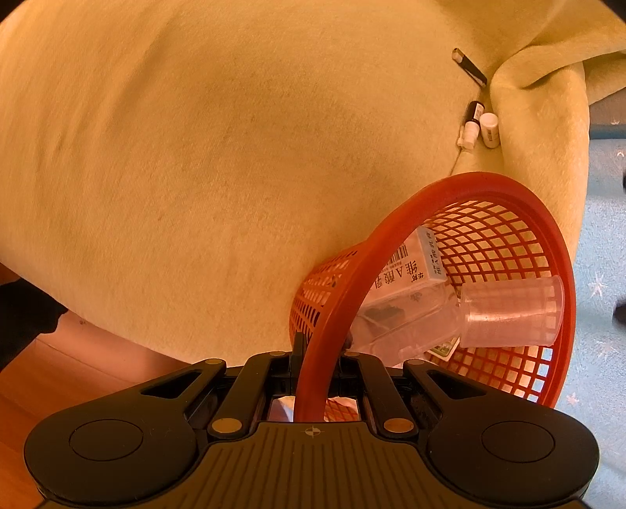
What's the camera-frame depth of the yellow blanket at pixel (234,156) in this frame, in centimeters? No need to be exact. Roughly 25 cm.
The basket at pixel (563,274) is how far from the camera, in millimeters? The camera is 138 mm from the basket at pixel (563,274).
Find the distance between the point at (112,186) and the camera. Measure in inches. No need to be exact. Approximately 8 in.
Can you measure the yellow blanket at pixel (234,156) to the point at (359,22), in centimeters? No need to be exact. Around 24 cm, point to point.
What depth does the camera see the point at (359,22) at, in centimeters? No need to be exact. Approximately 26 cm.
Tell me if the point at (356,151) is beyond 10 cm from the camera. Yes
